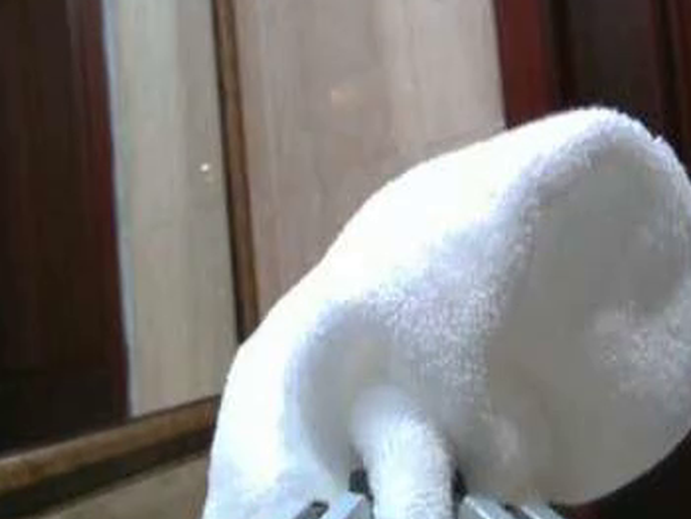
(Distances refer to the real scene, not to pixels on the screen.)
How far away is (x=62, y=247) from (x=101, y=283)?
33.7 centimetres

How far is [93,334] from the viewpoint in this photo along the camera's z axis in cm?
138.4

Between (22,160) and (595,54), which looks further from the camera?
(22,160)

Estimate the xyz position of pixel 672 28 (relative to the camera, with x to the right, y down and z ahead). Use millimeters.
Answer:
(443, -235, 859)

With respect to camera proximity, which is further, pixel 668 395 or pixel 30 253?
pixel 30 253

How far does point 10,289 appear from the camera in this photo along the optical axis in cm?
152.8

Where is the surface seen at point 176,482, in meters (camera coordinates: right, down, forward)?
(-0.202, 0.202, 0.786)

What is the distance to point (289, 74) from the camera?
3.461 feet

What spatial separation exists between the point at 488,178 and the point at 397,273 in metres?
0.035

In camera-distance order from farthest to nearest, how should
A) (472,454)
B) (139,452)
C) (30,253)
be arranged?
1. (30,253)
2. (139,452)
3. (472,454)

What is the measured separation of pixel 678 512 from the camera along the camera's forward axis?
2.776 feet

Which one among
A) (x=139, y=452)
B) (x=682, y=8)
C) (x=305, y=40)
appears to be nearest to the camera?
(x=139, y=452)

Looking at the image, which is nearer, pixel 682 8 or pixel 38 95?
pixel 682 8

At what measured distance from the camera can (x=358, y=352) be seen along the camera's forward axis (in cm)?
19.8

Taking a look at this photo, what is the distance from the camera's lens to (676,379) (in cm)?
20.5

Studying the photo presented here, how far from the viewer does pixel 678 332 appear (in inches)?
8.06

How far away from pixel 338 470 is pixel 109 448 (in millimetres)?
558

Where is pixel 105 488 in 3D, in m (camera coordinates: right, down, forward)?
(-0.257, 0.185, 0.703)

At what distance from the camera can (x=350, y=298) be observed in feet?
0.646

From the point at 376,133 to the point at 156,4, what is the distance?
477 mm

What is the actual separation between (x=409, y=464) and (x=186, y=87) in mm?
1040

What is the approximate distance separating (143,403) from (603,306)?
1.043 metres

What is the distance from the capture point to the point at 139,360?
1154 millimetres
